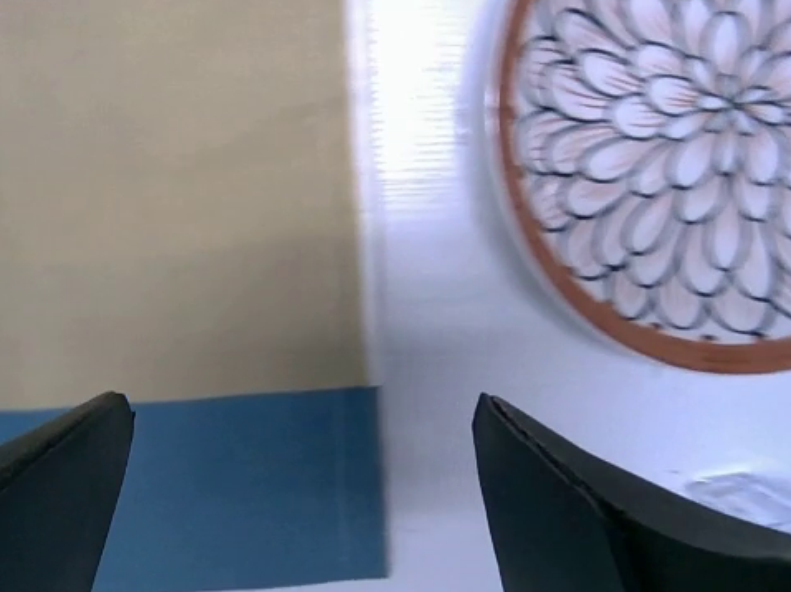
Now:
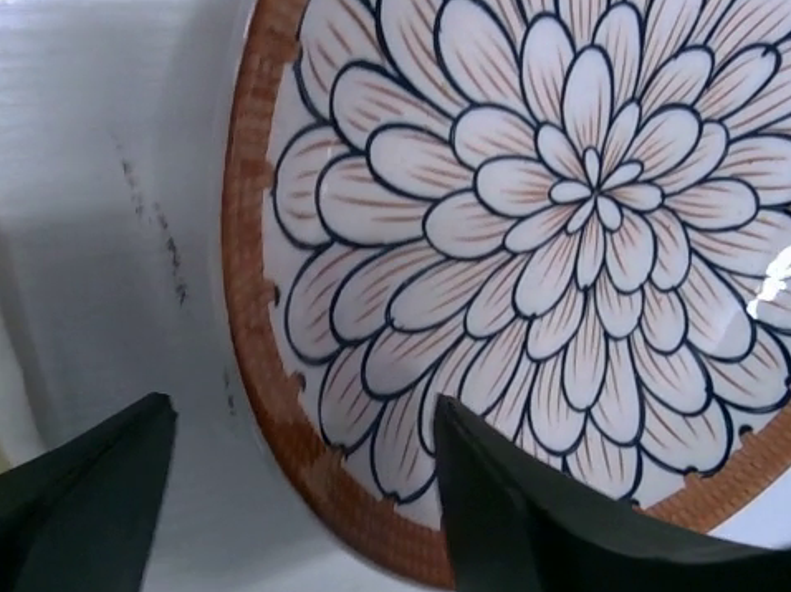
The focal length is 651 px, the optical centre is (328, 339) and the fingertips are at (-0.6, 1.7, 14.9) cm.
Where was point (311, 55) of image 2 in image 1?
out of view
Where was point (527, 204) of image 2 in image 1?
[680, 107]
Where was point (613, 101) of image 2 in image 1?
[742, 46]
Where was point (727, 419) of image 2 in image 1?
out of view
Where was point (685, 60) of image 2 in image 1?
out of view
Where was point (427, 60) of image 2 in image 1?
[615, 14]
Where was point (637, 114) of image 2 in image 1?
[761, 56]
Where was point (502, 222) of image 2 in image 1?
[661, 117]
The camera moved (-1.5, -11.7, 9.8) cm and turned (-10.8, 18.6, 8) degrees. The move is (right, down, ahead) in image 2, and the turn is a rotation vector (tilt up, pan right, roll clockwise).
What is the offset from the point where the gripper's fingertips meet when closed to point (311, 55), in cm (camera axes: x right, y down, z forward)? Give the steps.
Same point in image 1: out of view, so can't triangulate
Depth ≈ 13.0 cm
Right of the camera = (x - centre x) · depth / focal length = (311 - 328) · 13.0 / 651 = -0.3 cm
Down from the camera = (y - centre y) · depth / focal length = (55 - 339) · 13.0 / 651 = -5.7 cm
Offset = (right, down, depth) - fingertips = (-0.3, -5.7, 13.0) - (-0.6, 1.7, 14.9) = (0.3, -7.4, -1.9) cm
Is that point where the fingertips would close? no
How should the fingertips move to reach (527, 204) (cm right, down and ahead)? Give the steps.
Same point in image 1: (680, 107)
Lens distortion: small
Corrected for the turn = (680, 107) rotated by (10.8, -18.6, -8) degrees = (418, -42)
Parallax in y = -42 - 204 = -246 px
Pixels from centre = -42 - 339 = -381 px
Depth = (focal length · move down - pixels from centre · move ahead) / parallax = (651 · (-11.7) - (-381) · 9.8) / (-246) = (-7616.7 - (-3733.8)) / (-246) = -3882.9 / (-246) = 15.8 cm
Right of the camera = (x - centre x) · depth / focal length = (527 - 328) · 15.8 / 651 = 4.8 cm
Down from the camera = (y - centre y) · depth / focal length = (204 - 339) · 15.8 / 651 = -3.3 cm
Offset = (right, down, depth) - fingertips = (4.8, -3.3, 15.8) - (-0.6, 1.7, 14.9) = (5.4, -5.0, 0.9) cm
Is that point where the fingertips would close? no
